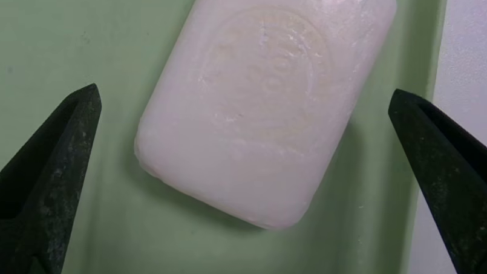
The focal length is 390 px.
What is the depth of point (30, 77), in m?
0.144
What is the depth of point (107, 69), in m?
0.144
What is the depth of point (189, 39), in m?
0.120
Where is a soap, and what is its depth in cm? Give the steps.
Location: (264, 78)
Edges: (178, 37), (349, 117)
Apparent span = √((349 − 178)² + (117 − 37)²) = 189 px
Real span ≈ 5.8 cm
Distance from the camera = focal length × real span / apparent span = 390 × 5.8 / 189 = 12.0 cm
